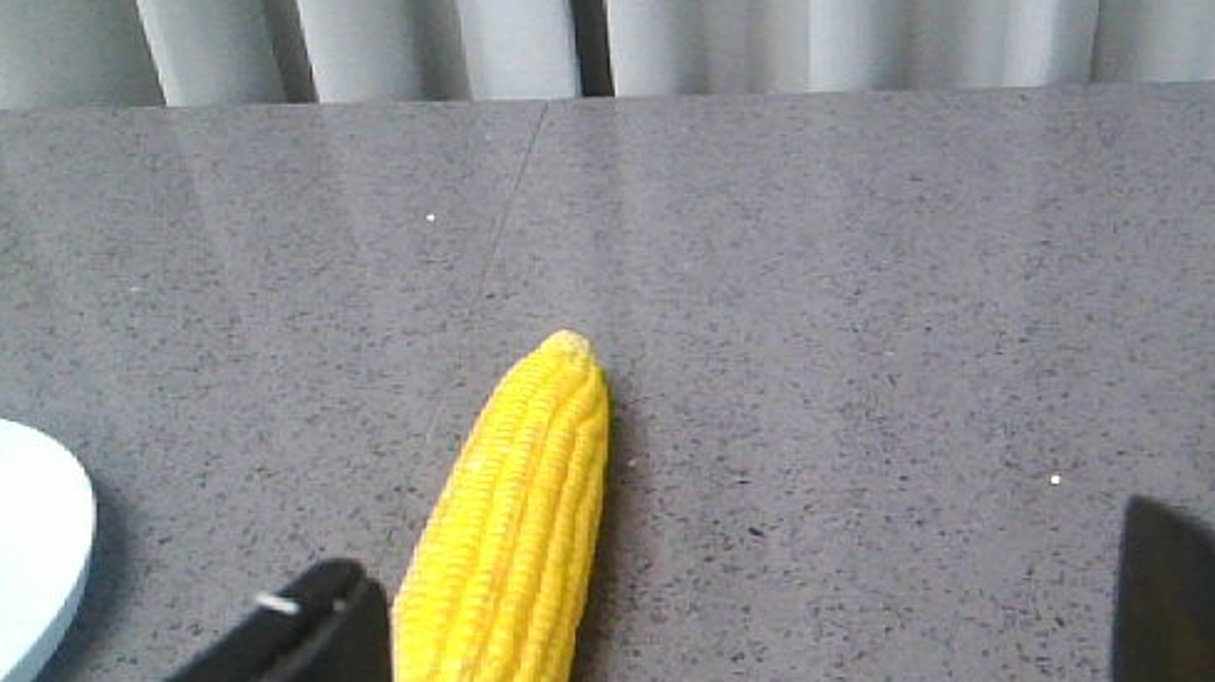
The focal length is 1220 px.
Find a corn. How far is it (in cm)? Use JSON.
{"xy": [487, 606], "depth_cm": 32.4}
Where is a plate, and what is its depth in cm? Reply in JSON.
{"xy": [18, 492], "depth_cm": 42.2}
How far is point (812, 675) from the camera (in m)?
0.358
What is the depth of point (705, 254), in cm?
56.2
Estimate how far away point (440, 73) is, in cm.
74.0
